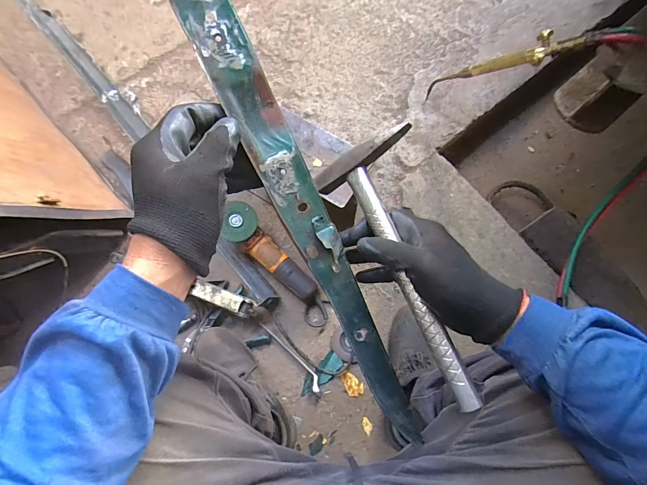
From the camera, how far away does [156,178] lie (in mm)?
252

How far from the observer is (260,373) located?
0.769 m

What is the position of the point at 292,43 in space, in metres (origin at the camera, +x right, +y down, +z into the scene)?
(-0.093, -0.602, 1.006)

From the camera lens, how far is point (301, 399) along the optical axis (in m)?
0.754

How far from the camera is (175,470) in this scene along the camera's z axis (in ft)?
1.003

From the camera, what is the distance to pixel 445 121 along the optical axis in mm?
932

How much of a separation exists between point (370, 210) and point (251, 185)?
12.4 cm

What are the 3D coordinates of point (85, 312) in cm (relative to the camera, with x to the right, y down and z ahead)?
(-16.5, 4.8, 23.0)

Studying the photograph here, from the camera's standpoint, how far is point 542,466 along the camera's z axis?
0.321 meters

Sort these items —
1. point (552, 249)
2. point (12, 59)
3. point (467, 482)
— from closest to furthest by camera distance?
point (467, 482)
point (552, 249)
point (12, 59)

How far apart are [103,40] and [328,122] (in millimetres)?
731

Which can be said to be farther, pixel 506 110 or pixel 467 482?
pixel 506 110

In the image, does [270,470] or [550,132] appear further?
[550,132]

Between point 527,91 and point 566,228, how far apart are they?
45.0 cm

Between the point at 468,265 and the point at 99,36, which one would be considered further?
the point at 99,36

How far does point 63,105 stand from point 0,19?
15.68 inches

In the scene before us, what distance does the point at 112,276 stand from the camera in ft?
0.806

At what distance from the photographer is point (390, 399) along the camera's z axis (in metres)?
0.402

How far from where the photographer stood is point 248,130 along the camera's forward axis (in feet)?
1.000

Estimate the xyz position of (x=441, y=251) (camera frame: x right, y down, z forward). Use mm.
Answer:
(108, 8, 303)

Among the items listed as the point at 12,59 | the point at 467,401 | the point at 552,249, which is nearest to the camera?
the point at 467,401

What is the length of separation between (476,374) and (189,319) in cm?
62.4

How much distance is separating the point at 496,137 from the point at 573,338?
941 millimetres
